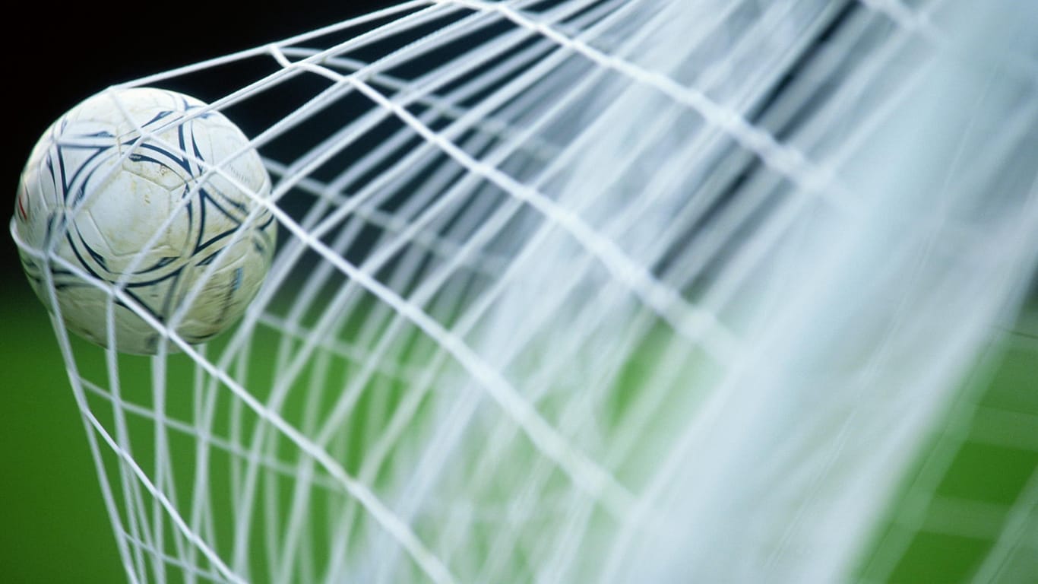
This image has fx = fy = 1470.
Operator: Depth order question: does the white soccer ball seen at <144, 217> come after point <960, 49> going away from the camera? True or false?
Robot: True.
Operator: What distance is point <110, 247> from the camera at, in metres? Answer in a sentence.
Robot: The depth of point <110, 247> is 1.196 m.
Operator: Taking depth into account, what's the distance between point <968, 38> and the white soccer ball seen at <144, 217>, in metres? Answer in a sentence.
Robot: distance from point <968, 38> to the white soccer ball seen at <144, 217> is roughly 0.685 m
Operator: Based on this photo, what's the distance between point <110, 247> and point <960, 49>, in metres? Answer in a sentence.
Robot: A straight line from point <110, 247> to point <960, 49> would be 0.696 m long.
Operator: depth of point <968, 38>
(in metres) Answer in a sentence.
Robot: Along the camera's viewing axis, point <968, 38> is 0.820 m out.
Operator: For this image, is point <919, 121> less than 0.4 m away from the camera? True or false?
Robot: False.
